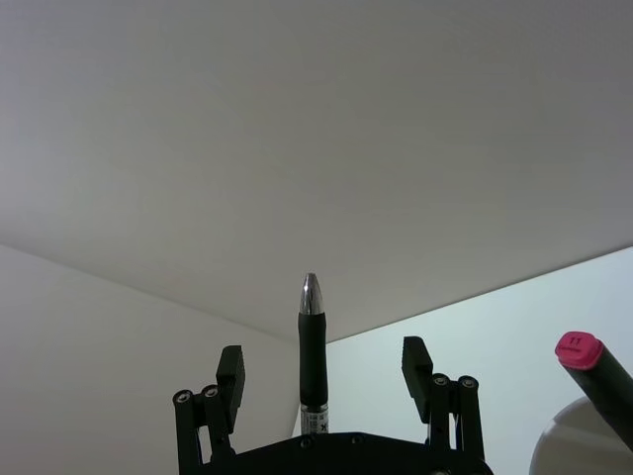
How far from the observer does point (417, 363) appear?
0.152m

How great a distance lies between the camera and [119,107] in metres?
0.296

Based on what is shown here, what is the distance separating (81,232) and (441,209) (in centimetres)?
52.5

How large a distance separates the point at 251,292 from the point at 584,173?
508mm

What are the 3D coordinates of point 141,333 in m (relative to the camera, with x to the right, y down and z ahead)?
(-0.359, 0.200, 0.808)

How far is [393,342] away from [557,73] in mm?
470

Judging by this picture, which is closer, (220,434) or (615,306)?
(220,434)

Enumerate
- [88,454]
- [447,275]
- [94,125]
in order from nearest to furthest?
1. [94,125]
2. [447,275]
3. [88,454]

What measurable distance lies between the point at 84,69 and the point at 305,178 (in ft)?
0.575

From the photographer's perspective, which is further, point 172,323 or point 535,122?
point 172,323

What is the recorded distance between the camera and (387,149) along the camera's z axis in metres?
0.269

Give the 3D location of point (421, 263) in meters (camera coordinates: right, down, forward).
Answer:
(0.113, 0.027, 0.410)

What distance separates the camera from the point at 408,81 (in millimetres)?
216

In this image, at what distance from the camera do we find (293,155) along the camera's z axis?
29.9cm

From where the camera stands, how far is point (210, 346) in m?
0.845

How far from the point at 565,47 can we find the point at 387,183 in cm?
14.4

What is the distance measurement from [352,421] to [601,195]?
523 millimetres

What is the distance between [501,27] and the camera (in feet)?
0.582

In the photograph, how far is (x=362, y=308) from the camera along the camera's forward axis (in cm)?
58.2

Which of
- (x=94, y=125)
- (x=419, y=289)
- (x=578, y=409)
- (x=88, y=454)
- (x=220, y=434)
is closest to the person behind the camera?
(x=220, y=434)

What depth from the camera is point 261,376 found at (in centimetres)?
86.0

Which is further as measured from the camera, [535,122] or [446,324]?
[446,324]

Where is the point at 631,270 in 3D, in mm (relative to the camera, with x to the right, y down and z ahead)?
(244, 25, 297)
